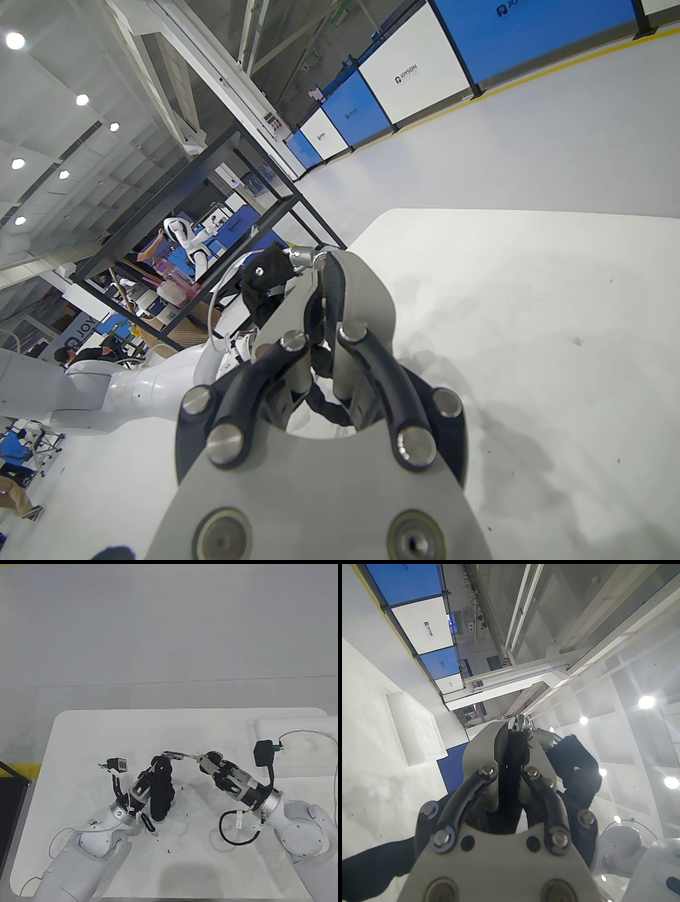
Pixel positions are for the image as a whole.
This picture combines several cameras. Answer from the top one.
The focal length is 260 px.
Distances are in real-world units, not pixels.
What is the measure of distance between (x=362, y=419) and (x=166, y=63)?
676.7 cm

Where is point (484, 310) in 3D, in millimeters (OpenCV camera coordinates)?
(202, 53, 324)

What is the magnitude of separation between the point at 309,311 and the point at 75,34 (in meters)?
5.341

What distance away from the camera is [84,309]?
4665 mm

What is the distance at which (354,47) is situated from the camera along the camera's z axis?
15.248ft

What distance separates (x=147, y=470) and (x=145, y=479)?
0.074 metres

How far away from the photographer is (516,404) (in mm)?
232

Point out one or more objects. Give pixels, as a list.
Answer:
- key [320, 260]

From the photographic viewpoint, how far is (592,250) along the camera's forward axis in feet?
0.919

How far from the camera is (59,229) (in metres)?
5.210

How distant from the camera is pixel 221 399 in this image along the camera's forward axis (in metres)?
0.073

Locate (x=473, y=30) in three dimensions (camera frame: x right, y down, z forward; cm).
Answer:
(163.5, -277.1, 263.3)

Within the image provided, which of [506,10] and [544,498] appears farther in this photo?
[506,10]

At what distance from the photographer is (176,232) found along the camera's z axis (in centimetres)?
287.7

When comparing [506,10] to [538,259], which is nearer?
[538,259]

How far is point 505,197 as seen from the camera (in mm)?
1578

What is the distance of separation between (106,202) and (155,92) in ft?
9.330

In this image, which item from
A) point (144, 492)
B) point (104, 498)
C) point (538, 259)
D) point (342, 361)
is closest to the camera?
point (342, 361)
